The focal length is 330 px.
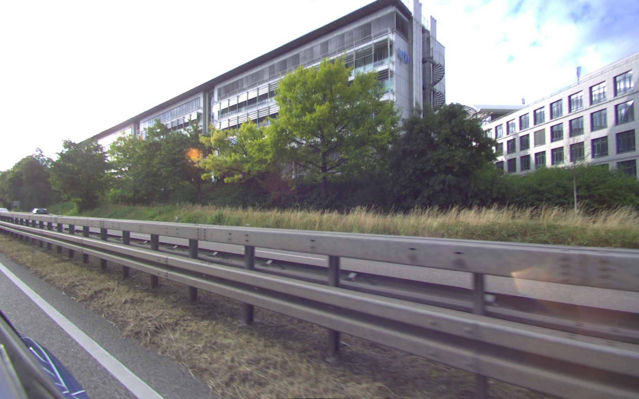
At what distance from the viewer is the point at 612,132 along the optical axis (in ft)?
133

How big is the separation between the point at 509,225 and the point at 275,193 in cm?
2072

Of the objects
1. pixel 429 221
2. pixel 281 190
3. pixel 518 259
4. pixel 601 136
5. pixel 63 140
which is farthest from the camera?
pixel 63 140

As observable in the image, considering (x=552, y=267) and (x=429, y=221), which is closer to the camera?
(x=552, y=267)

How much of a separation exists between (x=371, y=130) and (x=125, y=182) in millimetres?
46231

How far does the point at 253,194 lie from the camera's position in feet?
110

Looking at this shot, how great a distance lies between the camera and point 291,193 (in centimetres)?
2967

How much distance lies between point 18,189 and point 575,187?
101 metres

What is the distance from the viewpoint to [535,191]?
878 inches

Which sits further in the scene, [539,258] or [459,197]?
[459,197]

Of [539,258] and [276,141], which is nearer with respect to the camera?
[539,258]

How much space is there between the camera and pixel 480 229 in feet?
47.0

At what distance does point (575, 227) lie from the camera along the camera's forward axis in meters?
12.2

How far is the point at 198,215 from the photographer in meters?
30.1

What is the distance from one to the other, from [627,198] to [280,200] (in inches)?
961

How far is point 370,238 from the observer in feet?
56.3

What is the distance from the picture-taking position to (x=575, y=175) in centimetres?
1738

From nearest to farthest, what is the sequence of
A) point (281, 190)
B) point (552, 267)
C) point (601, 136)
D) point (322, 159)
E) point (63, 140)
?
point (552, 267) < point (322, 159) < point (281, 190) < point (601, 136) < point (63, 140)

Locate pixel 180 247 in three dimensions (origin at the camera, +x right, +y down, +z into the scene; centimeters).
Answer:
(-502, 180, 1242)

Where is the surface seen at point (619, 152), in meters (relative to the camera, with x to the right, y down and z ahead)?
(36.53, -5.31, 39.73)

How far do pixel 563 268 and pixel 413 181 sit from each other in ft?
46.4

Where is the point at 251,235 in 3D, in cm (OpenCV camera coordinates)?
(-360, 208, 1893)

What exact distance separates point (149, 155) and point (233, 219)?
28295 millimetres
